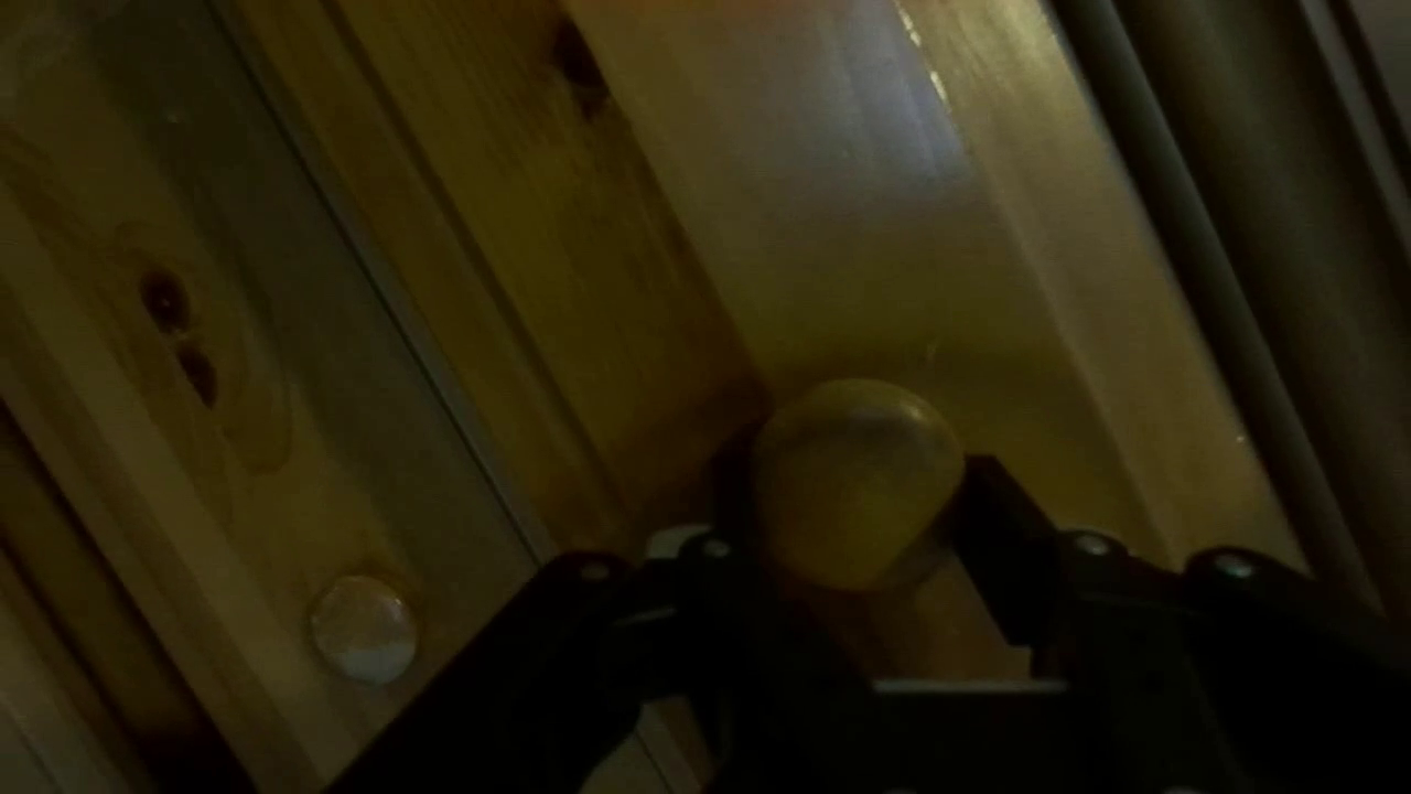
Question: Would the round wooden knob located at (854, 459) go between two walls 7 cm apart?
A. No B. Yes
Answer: B. Yes

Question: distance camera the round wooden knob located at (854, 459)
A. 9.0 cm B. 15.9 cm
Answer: B. 15.9 cm

